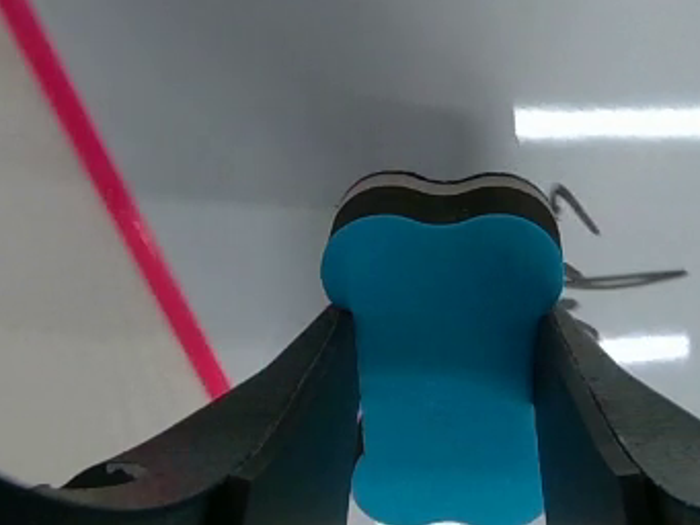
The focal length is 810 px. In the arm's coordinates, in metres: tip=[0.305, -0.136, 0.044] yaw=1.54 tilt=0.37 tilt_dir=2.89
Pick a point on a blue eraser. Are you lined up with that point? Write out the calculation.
Blue eraser: at (442, 378)
Where the gripper would land: (447, 318)
Offset right in the image ≈ -0.002 m
Offset up in the image ≈ -0.007 m
Image right, in the arm's axes = (cos(yaw), sin(yaw)) = (cos(1.54), sin(1.54)) = (0.031, 1.000)
Image up, in the arm's axes = (-sin(yaw), cos(yaw)) = (-1.000, 0.031)
Move = offset right * image right + offset up * image up = -0.002 * (0.031, 1.000) + (-0.007) * (-1.000, 0.031) = (0.007, -0.002) m
New position = tip + move = (0.305, -0.136) + (0.007, -0.002) = (0.312, -0.138) m
Distance to move = sqrt(0.007^2 + (-0.002)^2) = 0.007 m
Lined up (within 0.02 m)? 0.007 < 0.02, so yes
